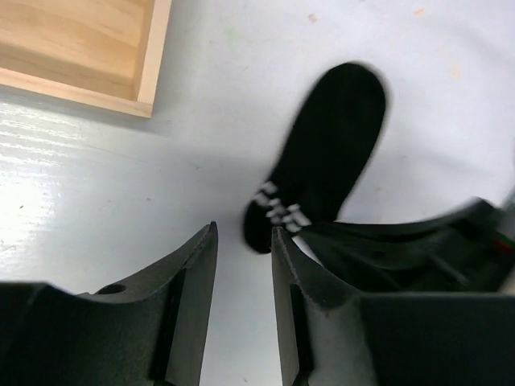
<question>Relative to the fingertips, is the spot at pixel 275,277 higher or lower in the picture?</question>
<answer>In the picture, the spot at pixel 275,277 appears lower than the fingertips.</answer>
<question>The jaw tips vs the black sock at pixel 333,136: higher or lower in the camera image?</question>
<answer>The jaw tips are lower in the camera image.</answer>
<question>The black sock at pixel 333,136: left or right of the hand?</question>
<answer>Going by the photo, right.</answer>
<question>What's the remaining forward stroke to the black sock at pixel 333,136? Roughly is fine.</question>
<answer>About 10cm along the axis.</answer>
